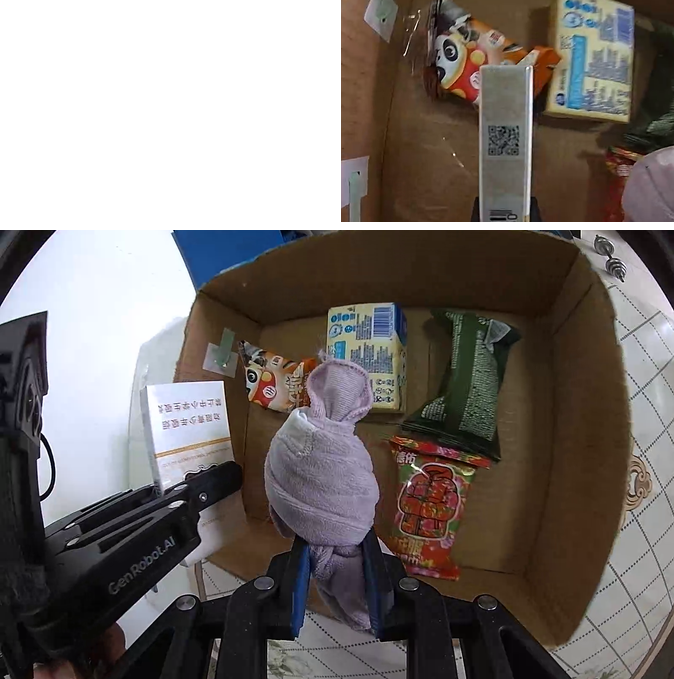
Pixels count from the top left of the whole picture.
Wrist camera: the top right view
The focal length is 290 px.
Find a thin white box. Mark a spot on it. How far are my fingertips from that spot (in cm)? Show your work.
Where the fingertips would meet: at (501, 204), depth ≈ 13.1 cm
Thin white box: at (505, 167), depth ≈ 7.1 cm
Forward = object depth - fingertip depth = 7.1 - 13.1 = -6.0 cm
Right of the fingertips ≈ 0.1 cm
Down from the fingertips ≈ -2.5 cm
Distance = √(forward² + right² + down²) = √((-6.0)² + 0.1² + (-2.5)²) = 6.5 cm
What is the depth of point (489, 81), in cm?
6.6
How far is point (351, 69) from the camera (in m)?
0.15
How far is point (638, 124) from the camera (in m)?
0.21
